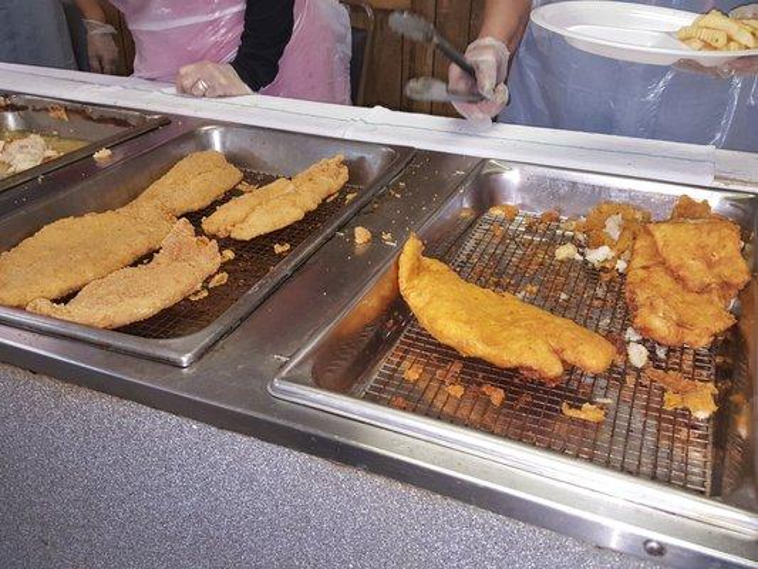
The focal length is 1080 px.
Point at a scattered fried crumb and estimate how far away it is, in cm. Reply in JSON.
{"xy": [684, 393], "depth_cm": 87.2}
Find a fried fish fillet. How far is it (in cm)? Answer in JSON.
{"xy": [495, 323], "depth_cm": 91.2}
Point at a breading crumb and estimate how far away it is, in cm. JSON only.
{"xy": [583, 413], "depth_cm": 85.0}
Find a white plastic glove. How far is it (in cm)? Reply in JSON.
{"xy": [485, 78], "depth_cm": 125.4}
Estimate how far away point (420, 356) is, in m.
0.92
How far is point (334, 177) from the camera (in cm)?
118.3
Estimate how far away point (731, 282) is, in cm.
96.3
